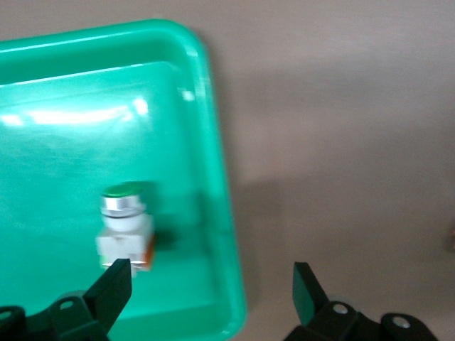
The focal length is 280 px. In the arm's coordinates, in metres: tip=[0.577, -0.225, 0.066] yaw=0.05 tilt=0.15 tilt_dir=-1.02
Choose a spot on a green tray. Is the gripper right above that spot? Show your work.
Green tray: pixel (106, 106)
Where the gripper would land: (211, 237)
Offset right in the picture ≈ -0.074 m
Offset up in the picture ≈ 0.102 m
Picture right, in the arm's axes = (cos(yaw), sin(yaw)) = (cos(0.05), sin(0.05)) = (0.999, 0.050)
Picture up, in the arm's axes = (-sin(yaw), cos(yaw)) = (-0.050, 0.999)
Move = offset right * picture right + offset up * picture up = -0.074 * (0.999, 0.050) + 0.102 * (-0.050, 0.999) = (-0.079, 0.098) m
Target = tip + move = (0.577, -0.225) + (-0.079, 0.098) = (0.498, -0.127) m
Length of the move = sqrt((-0.079)^2 + 0.098^2) = 0.126 m
Lined up (within 0.02 m)? 0.126 >= 0.02, so no
